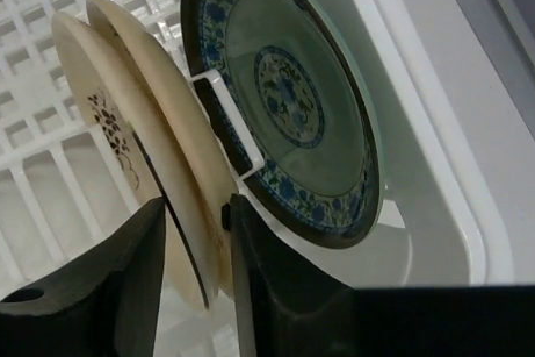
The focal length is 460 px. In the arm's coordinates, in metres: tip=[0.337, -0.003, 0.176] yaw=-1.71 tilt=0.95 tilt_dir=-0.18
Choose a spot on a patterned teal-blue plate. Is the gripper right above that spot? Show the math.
Patterned teal-blue plate: at (293, 98)
Going straight down, the gripper lands at: (197, 206)
Error right in the image ≈ 0.044 m
Error up in the image ≈ 0.045 m
Image right, in the arm's axes = (cos(yaw), sin(yaw)) = (cos(-1.71), sin(-1.71)) = (-0.139, -0.990)
Image up, in the arm's axes = (-sin(yaw), cos(yaw)) = (0.990, -0.139)
Move = error right * image right + error up * image up = 0.044 * (-0.139, -0.990) + 0.045 * (0.990, -0.139) = (0.038, -0.050) m
Goal = tip + move = (0.337, -0.003) + (0.038, -0.050) = (0.375, -0.053) m
Length of the move = sqrt(0.038^2 + (-0.050)^2) = 0.063 m
Lined up (within 0.02 m)? 0.063 >= 0.02, so no
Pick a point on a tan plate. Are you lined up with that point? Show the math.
Tan plate: at (156, 86)
Going straight down, the gripper lands at: (197, 206)
Error right in the image ≈ -0.012 m
Error up in the image ≈ 0.039 m
Image right, in the arm's axes = (cos(yaw), sin(yaw)) = (cos(-1.71), sin(-1.71)) = (-0.139, -0.990)
Image up, in the arm's axes = (-sin(yaw), cos(yaw)) = (0.990, -0.139)
Move = error right * image right + error up * image up = -0.012 * (-0.139, -0.990) + 0.039 * (0.990, -0.139) = (0.040, 0.006) m
Goal = tip + move = (0.337, -0.003) + (0.040, 0.006) = (0.377, 0.003) m
Length of the move = sqrt(0.040^2 + 0.006^2) = 0.040 m
Lined up (within 0.02 m)? 0.040 >= 0.02, so no
